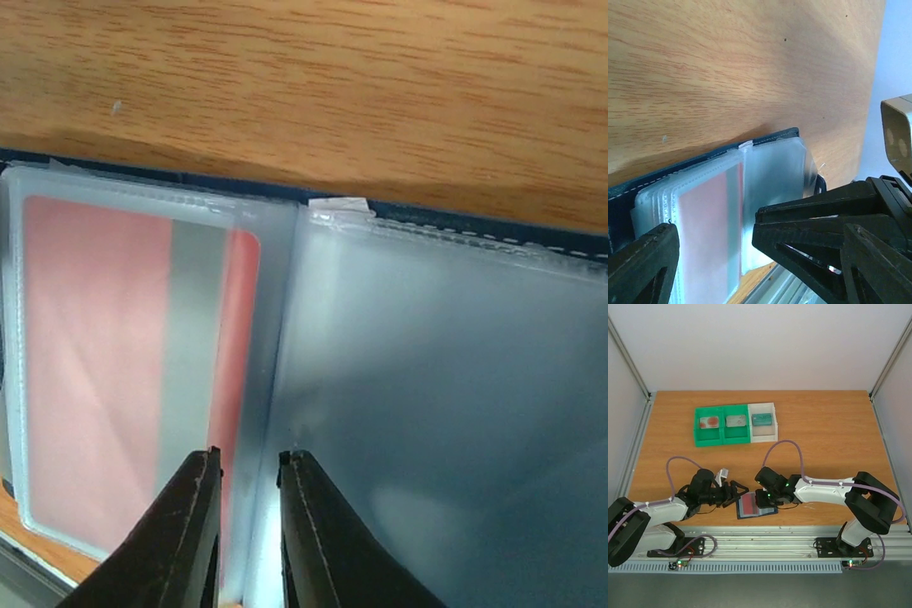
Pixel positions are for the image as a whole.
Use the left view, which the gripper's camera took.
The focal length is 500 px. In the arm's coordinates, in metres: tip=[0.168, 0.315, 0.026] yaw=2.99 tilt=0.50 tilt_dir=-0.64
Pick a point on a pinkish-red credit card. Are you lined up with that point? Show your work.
Pinkish-red credit card: at (99, 342)
Where the gripper would land: (257, 468)
Offset right in the picture ≈ -0.034 m
Offset up in the picture ≈ 0.023 m
Picture right, in the arm's axes = (cos(yaw), sin(yaw)) = (cos(2.99), sin(2.99)) = (-0.989, 0.151)
Picture up, in the arm's axes = (-sin(yaw), cos(yaw)) = (-0.151, -0.989)
Move = offset right × picture right + offset up × picture up = -0.034 × (-0.989, 0.151) + 0.023 × (-0.151, -0.989) = (0.030, -0.028) m
Target = tip + move = (0.168, 0.315) + (0.030, -0.028) = (0.198, 0.287) m
Length of the move = √(0.030² + (-0.028)²) = 0.041 m
Lined up (within 0.02 m)? 0.041 ≥ 0.02, so no
